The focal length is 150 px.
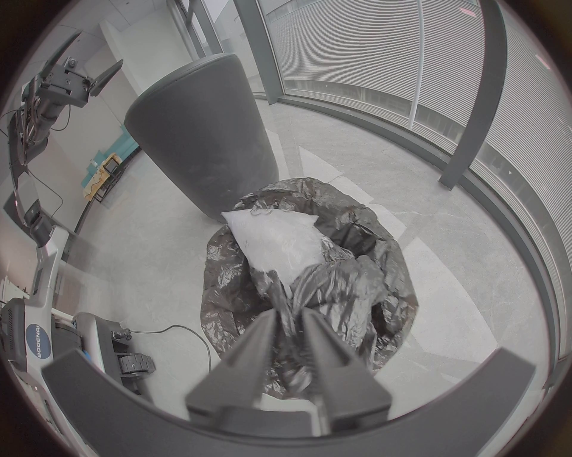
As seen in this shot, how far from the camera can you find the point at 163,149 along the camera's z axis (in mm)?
252

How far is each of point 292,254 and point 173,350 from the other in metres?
0.571

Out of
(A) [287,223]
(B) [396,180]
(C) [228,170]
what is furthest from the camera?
(B) [396,180]

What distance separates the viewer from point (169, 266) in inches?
20.16

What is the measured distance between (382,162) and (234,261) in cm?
65.4

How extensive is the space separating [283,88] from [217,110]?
137.0cm

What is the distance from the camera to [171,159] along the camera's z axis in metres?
0.277

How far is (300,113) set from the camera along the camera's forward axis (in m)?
0.957

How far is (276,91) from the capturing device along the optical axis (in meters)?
1.127

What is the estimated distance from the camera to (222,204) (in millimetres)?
424

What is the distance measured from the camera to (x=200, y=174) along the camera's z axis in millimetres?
324

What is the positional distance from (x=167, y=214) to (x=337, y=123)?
1.070 m

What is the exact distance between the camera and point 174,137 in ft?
0.768

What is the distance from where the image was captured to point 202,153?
0.932ft

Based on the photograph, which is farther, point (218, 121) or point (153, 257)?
point (153, 257)

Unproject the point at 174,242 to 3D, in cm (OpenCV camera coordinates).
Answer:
(-47.7, 5.9, 57.3)

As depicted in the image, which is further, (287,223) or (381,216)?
(381,216)

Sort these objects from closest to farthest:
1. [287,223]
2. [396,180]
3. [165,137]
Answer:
[287,223]
[165,137]
[396,180]

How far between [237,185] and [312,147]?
1.572 feet

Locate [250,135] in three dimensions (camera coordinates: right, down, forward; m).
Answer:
(-0.084, -0.224, 0.333)

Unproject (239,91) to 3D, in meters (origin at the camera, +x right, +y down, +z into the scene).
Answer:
(-0.097, -0.291, 0.254)

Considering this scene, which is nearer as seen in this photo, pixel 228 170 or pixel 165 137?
pixel 165 137

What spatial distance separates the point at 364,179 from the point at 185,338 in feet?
2.621
